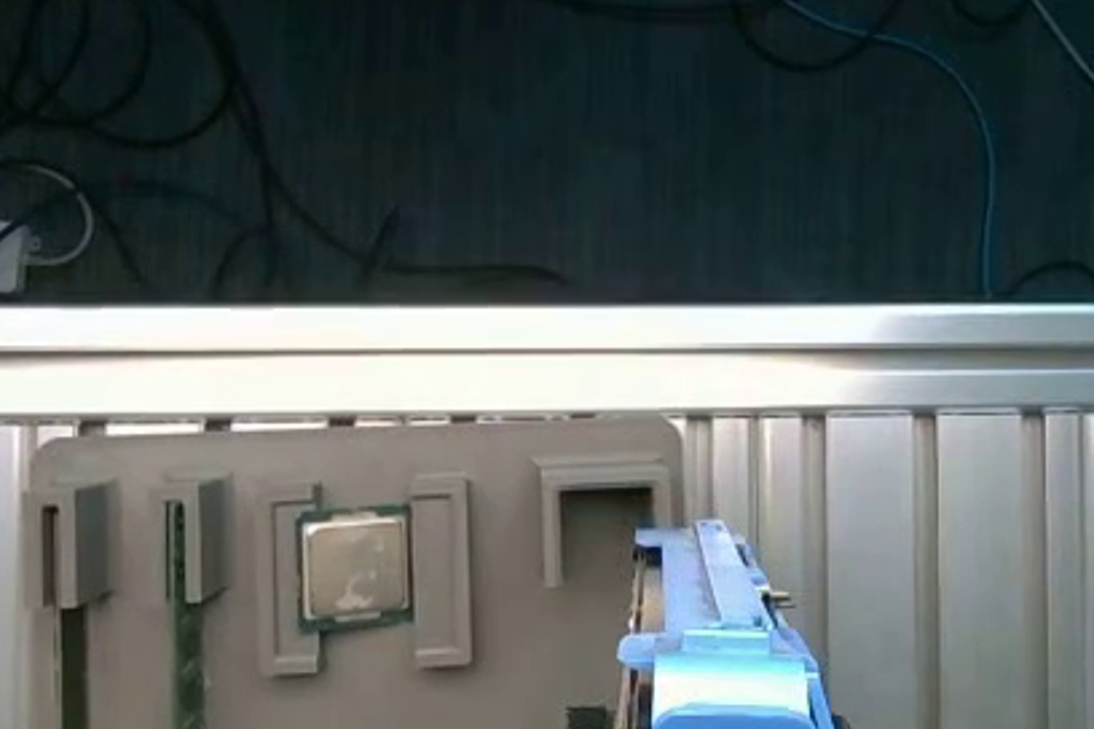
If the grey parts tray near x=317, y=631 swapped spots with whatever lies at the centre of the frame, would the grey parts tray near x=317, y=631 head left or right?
right
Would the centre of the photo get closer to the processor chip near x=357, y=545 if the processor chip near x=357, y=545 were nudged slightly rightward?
yes
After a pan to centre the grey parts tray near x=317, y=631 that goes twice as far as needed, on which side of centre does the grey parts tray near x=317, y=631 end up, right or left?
right
